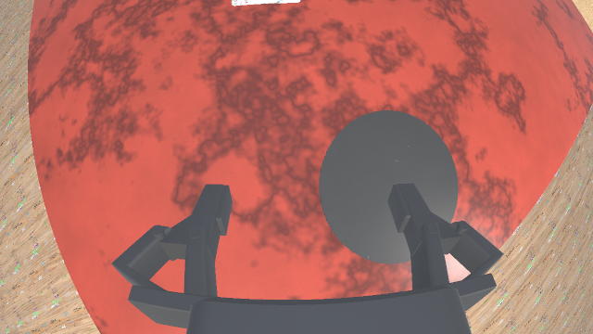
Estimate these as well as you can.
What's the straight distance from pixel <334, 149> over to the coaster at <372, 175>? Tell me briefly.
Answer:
roughly 2.8 cm
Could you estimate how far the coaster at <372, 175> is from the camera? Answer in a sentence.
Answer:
It's roughly 15.4 cm from the lens.
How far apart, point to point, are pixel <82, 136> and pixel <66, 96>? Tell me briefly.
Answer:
~4.8 cm
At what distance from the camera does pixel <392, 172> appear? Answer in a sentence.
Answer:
The depth is 15.5 cm.
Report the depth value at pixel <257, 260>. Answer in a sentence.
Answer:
Its depth is about 14.7 cm.
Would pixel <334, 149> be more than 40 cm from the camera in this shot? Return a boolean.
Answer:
false
